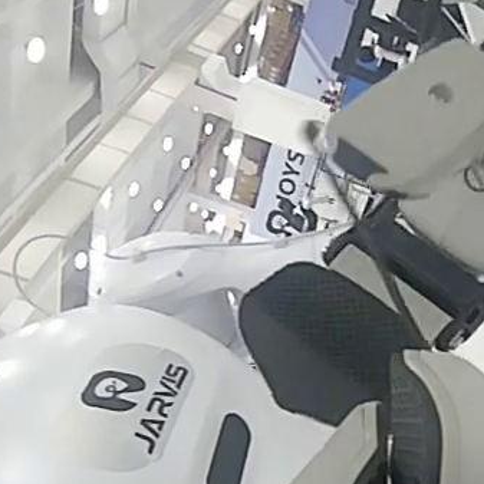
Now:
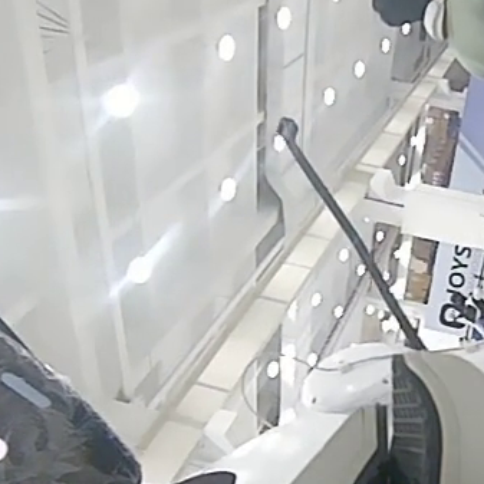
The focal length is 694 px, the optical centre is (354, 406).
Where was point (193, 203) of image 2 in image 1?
out of view
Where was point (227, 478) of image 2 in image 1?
out of view
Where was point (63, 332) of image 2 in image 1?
out of view
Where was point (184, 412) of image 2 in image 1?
out of view
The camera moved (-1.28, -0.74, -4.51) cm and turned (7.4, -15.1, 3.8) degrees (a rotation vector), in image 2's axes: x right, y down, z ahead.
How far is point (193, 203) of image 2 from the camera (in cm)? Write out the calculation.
Same point in image 1: out of view, so can't triangulate
Estimated depth ≈ 570.1 cm
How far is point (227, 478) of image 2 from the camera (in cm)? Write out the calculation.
Same point in image 1: out of view, so can't triangulate
Estimated depth ≈ 49.5 cm
